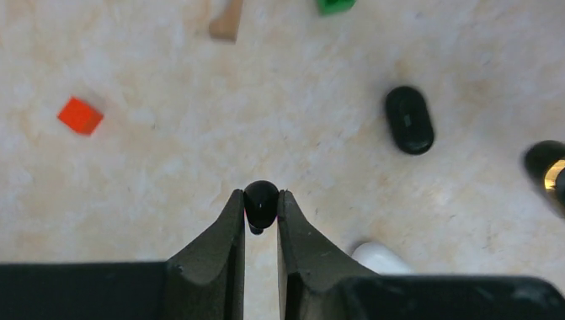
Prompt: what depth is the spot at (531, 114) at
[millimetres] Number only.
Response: 375

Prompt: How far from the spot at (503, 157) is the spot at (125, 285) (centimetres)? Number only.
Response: 41.2

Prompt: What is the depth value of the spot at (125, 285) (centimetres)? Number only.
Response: 3.2

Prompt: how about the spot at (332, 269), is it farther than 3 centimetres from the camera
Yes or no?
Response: Yes

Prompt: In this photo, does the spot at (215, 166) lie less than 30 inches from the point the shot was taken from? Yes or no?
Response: Yes

